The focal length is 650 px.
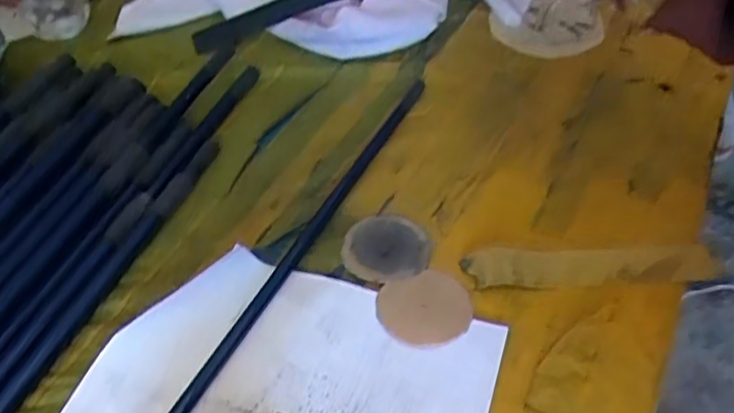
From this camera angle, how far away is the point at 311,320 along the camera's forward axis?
1.335ft

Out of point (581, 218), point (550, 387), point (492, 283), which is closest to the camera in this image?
point (550, 387)

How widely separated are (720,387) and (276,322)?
0.940 m

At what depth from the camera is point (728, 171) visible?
1.267m

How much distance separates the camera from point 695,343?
1.104m

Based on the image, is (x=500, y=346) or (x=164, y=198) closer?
(x=500, y=346)

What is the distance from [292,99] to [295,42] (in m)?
0.078

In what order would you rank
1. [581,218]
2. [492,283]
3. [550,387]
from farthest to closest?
[581,218]
[492,283]
[550,387]

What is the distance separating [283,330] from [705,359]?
3.071 feet

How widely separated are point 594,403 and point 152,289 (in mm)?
279

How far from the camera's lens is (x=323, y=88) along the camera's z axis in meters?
0.556

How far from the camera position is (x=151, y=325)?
38.7 centimetres

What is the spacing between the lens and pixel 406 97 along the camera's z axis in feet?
1.819

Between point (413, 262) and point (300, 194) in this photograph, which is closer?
point (413, 262)

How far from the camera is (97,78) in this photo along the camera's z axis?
1.719 ft

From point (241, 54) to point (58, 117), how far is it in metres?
0.165

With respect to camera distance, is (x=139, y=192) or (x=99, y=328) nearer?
(x=99, y=328)

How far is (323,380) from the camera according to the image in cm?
37.8

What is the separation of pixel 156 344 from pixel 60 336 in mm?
65

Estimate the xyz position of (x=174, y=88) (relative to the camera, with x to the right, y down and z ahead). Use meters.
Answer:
(-0.164, -0.100, 0.553)

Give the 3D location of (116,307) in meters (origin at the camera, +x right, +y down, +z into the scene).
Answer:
(-0.160, 0.065, 0.414)

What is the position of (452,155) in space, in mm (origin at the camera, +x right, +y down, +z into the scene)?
(65, -39, 492)

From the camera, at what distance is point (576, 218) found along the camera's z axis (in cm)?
45.7
